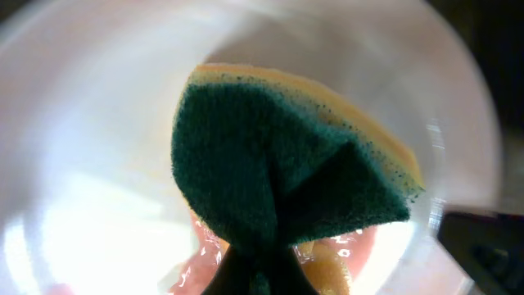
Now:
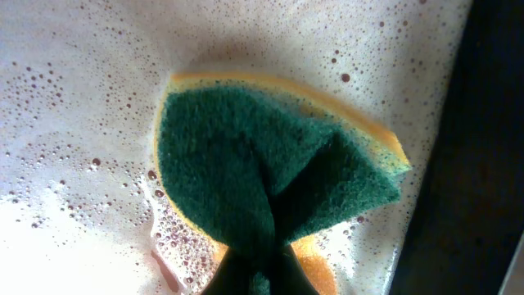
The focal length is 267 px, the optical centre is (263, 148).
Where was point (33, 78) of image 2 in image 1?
out of view
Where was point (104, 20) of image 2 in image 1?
out of view
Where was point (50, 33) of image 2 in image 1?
out of view
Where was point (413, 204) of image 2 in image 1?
out of view
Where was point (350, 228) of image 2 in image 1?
out of view
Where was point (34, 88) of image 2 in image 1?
out of view
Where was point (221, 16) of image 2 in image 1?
out of view
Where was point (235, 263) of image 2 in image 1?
on the gripper
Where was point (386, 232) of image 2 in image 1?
out of view
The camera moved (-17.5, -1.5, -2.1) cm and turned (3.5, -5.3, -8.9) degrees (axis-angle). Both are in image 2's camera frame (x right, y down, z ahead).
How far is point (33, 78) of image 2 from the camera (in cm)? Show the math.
Match in image 1: out of view, so can't triangulate
Depth by eye ≈ 8.0 cm
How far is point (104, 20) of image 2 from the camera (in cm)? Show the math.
Match in image 1: out of view, so can't triangulate
Depth by eye ≈ 7.8 cm
